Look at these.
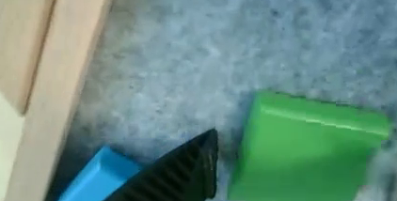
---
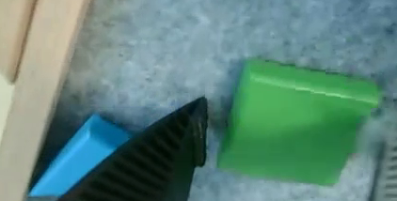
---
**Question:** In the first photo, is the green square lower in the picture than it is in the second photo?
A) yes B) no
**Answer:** A

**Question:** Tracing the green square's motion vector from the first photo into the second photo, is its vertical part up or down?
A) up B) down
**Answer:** A

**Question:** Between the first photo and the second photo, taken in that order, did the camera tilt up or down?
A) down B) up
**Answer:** A

